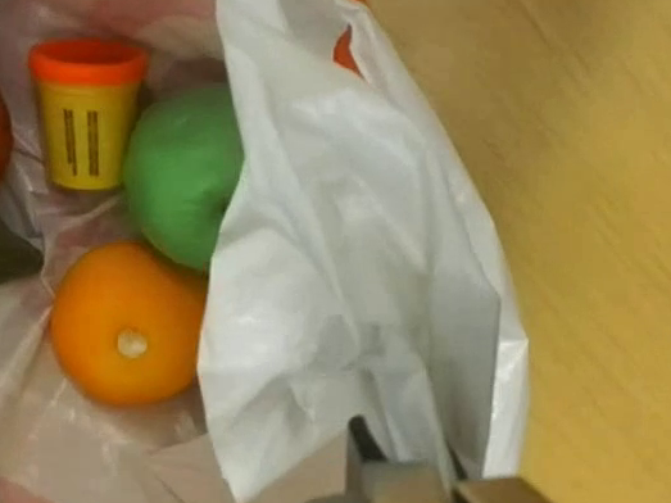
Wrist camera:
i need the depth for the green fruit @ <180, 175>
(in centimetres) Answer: 36.6
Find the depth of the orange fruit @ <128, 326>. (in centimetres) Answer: 40.4
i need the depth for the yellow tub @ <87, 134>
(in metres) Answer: 0.381
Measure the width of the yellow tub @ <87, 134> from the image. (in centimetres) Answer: 3.8
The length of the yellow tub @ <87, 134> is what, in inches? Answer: 2.5
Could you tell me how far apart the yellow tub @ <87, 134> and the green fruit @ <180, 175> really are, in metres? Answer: 0.045
